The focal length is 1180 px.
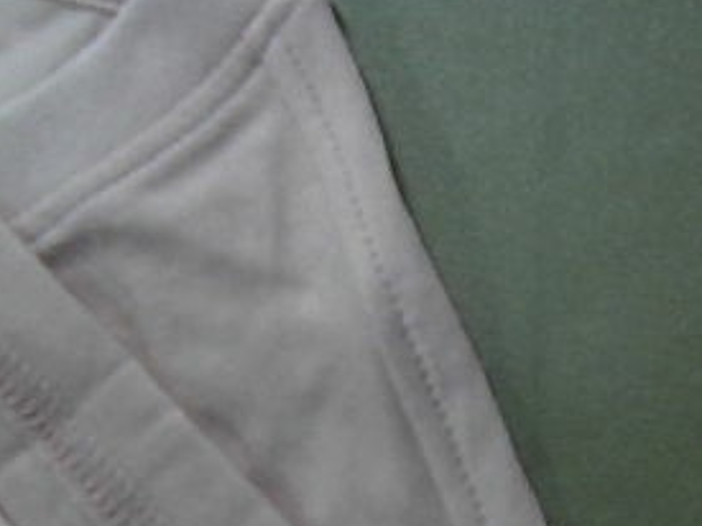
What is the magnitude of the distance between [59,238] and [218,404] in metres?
0.035

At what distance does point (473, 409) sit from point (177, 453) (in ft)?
0.141

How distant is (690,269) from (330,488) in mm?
57

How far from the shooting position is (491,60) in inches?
6.61

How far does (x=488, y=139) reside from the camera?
166 mm

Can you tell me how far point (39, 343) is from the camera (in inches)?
6.97

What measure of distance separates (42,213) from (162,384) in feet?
0.106

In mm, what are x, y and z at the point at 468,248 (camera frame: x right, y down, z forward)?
(16, -2, 164)

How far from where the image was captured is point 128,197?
0.582 feet

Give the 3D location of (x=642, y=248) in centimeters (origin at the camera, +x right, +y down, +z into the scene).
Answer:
(3.9, -0.2, 15.7)

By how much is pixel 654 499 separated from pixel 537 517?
0.052ft

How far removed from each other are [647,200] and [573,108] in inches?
0.66

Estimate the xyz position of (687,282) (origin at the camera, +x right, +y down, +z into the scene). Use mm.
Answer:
(45, 2, 155)

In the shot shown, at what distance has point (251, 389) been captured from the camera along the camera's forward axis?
0.168m

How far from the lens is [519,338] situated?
0.160m

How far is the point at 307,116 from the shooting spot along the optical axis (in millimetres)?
172

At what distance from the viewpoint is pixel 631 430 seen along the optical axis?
153mm

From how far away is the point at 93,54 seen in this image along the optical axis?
7.21 inches
